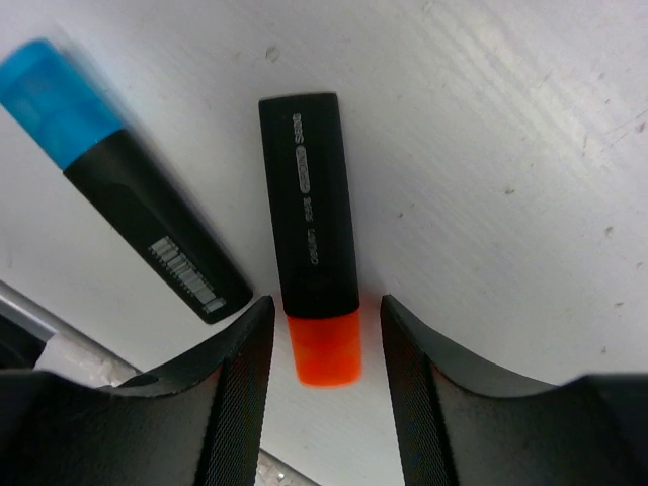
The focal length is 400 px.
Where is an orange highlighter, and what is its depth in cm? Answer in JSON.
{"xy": [300, 124], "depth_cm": 11.6}
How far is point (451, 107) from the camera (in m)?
0.120
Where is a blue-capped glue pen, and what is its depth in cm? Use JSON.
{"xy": [46, 93], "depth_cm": 11.7}
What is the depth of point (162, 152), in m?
0.136
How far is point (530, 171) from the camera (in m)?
0.125
